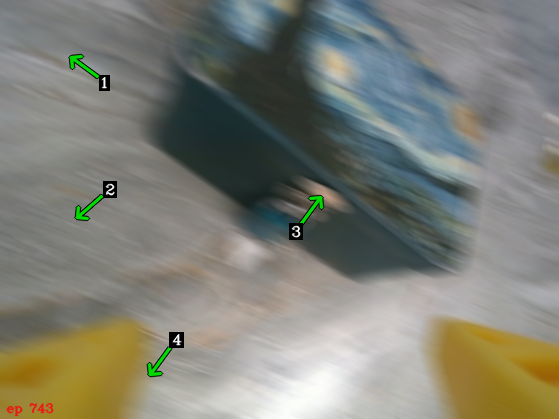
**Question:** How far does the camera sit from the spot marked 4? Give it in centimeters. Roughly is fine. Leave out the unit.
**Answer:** 16

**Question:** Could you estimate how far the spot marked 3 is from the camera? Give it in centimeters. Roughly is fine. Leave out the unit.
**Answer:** 16

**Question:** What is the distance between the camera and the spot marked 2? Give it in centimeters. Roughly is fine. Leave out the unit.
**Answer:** 16

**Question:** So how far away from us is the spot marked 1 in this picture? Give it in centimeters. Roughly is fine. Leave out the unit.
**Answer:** 18

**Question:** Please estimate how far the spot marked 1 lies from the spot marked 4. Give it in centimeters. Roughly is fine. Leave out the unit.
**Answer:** 17

